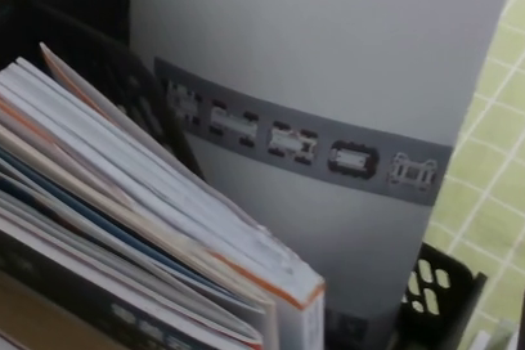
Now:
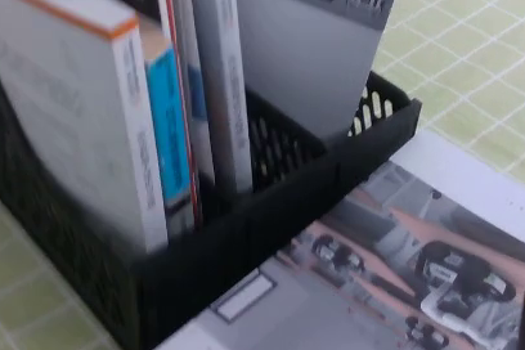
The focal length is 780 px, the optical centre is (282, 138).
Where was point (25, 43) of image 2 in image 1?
out of view
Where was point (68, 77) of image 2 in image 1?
out of view
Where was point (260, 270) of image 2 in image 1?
out of view
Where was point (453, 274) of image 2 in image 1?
out of view
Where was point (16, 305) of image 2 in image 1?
out of view
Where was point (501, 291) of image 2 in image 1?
out of view
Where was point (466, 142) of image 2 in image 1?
[504, 252]
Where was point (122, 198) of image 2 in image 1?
out of view
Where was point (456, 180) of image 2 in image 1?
out of view
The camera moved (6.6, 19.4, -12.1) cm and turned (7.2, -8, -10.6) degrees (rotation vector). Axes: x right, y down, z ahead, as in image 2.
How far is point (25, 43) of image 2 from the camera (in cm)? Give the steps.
Same point in image 1: out of view, so can't triangulate
Depth by eye ≈ 39.3 cm
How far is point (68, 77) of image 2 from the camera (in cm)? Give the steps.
Same point in image 1: out of view, so can't triangulate
Depth by eye ≈ 38.1 cm
